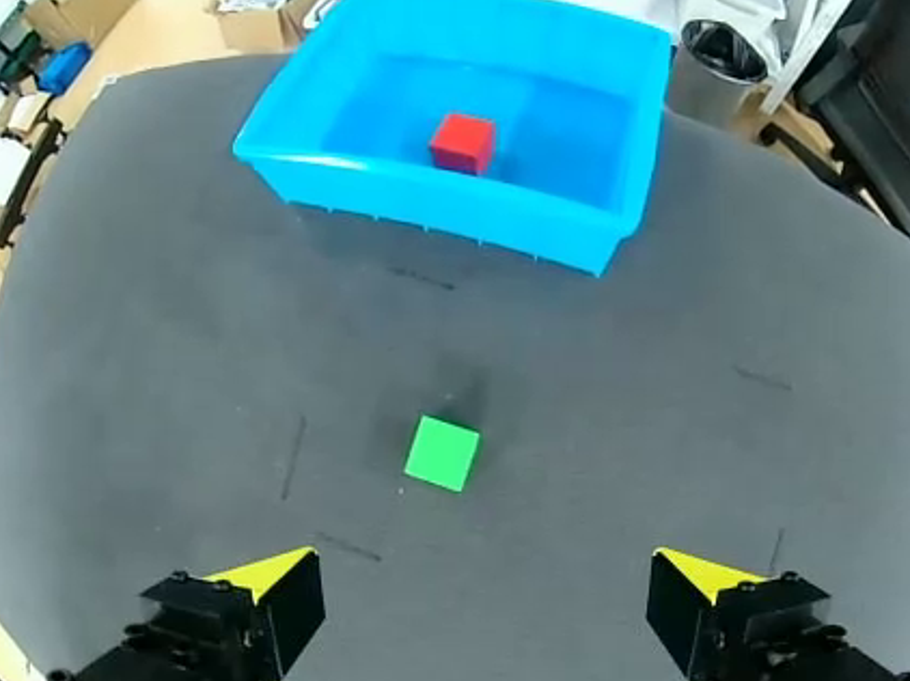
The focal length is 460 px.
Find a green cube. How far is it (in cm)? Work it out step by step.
Position in the image: (443, 453)
Edges: (432, 483), (452, 423)
Size in the image = √((452 - 432)² + (483 - 423)²) = 63 px
True size ≈ 3.0 cm
Distance = focal length × true size / size in the image = 460 × 3.0 / 63 = 21.9 cm
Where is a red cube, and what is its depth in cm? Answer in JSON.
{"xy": [464, 141], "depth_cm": 23.4}
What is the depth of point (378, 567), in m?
0.237
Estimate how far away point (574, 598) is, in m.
0.234
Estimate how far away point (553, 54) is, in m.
0.252
